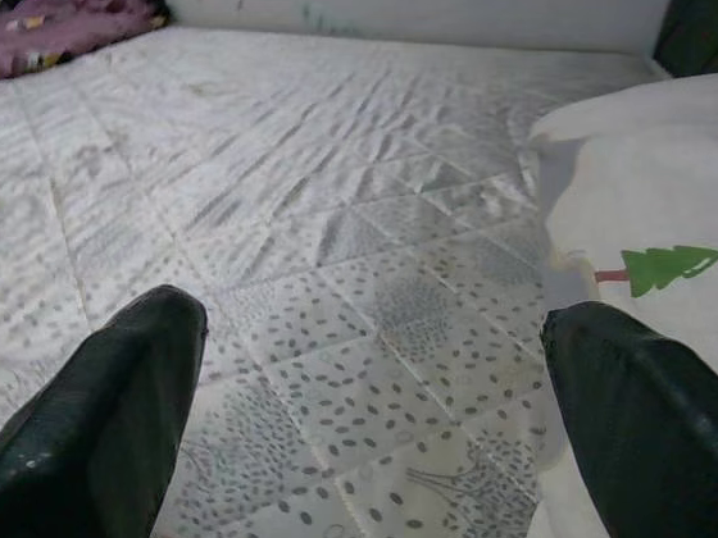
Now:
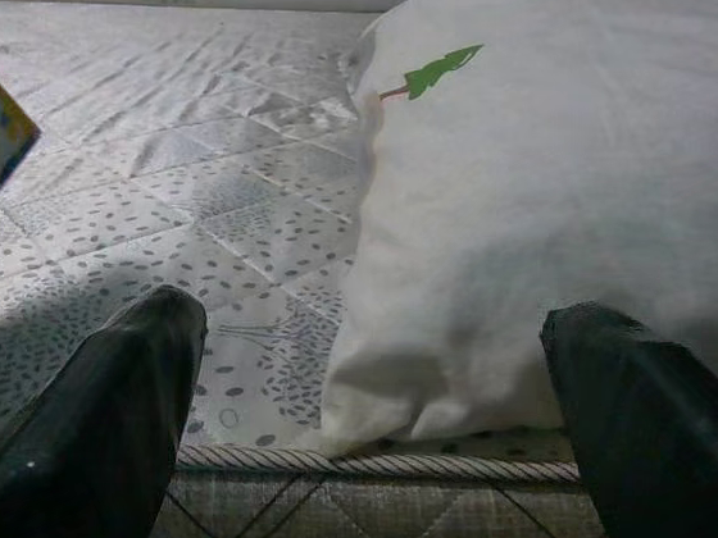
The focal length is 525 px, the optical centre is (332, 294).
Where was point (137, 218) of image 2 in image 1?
[327, 321]
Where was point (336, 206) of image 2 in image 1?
[512, 327]
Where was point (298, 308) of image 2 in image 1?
[478, 457]
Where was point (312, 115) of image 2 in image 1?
[483, 196]
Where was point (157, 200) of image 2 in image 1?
[342, 300]
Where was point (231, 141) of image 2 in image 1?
[406, 227]
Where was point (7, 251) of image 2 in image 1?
[221, 349]
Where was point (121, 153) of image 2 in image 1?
[306, 233]
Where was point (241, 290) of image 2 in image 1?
[425, 426]
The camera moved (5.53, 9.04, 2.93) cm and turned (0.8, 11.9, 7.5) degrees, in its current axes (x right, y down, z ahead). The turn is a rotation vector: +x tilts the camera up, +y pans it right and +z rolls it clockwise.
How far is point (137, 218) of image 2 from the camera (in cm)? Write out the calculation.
Same point in image 1: (327, 321)
Lens distortion: small
Without the rotation = (327, 321) rotated by (-0.8, -11.9, -7.5) degrees = (221, 337)
Parallax in y = 337 - 218 = 119 px
Pixels from centre = 337 - 294 = 43 px
Depth = (focal length * move down - pixels from centre * move ahead) / parallax = (525 * 9.04 - 43 * 2.93) / 119 = (4746 - 125.99) / 119 = 4620.01 / 119 = 38.8 cm
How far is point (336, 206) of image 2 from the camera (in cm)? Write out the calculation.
Same point in image 1: (512, 327)
Lens distortion: small
Without the rotation = (512, 327) rotated by (-0.8, -11.9, -7.5) degrees = (400, 317)
Parallax in y = 317 - 206 = 111 px
Pixels from centre = 317 - 294 = 23 px
Depth = (focal length * move down - pixels from centre * move ahead) / parallax = (525 * 9.04 - 23 * 2.93) / 111 = (4746 - 67.39) / 111 = 4678.61 / 111 = 42.1 cm
